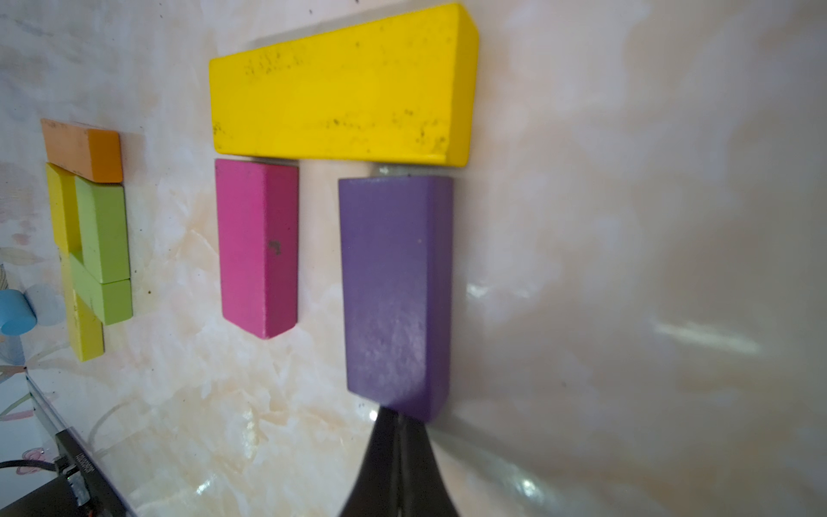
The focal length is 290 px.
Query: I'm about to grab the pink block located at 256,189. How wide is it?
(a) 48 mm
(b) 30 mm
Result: (b)
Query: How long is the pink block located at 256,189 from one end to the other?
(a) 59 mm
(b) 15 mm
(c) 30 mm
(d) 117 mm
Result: (a)
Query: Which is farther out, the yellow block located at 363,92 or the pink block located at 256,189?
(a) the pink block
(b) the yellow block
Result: (a)
